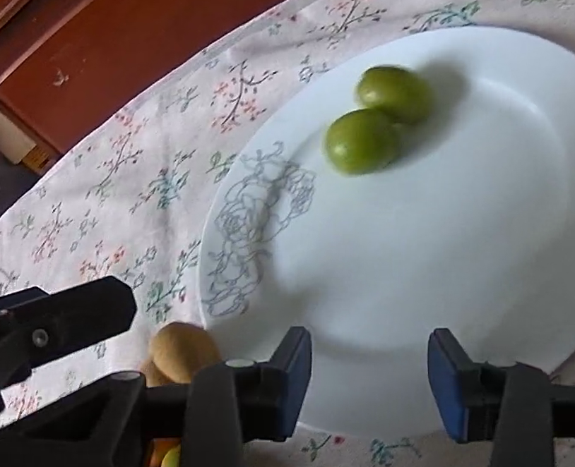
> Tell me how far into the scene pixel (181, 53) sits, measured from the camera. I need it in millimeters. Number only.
391
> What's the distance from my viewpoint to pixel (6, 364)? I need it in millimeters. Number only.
132
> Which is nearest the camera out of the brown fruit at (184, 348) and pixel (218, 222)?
brown fruit at (184, 348)
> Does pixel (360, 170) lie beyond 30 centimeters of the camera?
no
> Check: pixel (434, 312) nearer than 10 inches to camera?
yes
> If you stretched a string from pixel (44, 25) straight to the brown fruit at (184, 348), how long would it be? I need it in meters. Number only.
0.287
